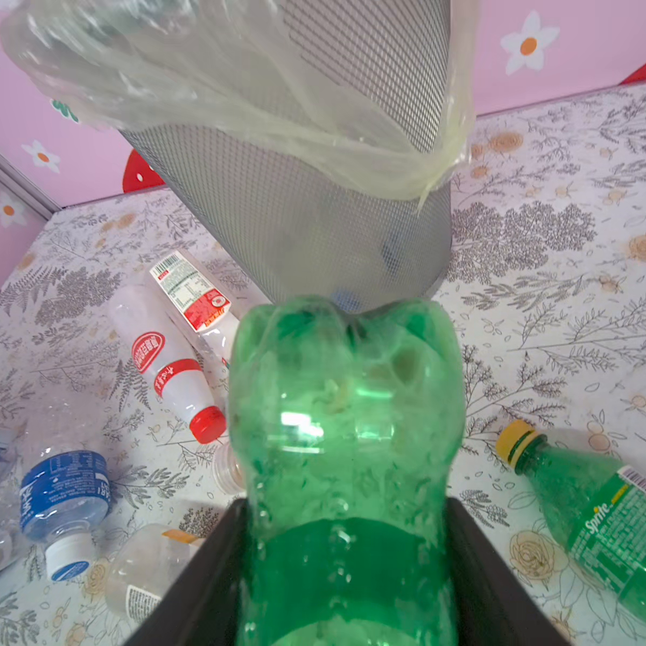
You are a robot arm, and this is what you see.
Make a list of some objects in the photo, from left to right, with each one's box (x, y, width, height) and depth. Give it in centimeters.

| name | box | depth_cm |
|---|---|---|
| mesh trash bin | [2, 0, 473, 312] | 17.6 |
| clear plastic bottle | [19, 389, 92, 192] | 31.1 |
| clear plastic bottle | [105, 524, 98, 98] | 26.0 |
| white bottle with red cap | [110, 284, 116, 160] | 36.7 |
| clear plastic bottle | [149, 250, 90, 117] | 36.1 |
| clear plastic bottle | [212, 443, 33, 52] | 32.0 |

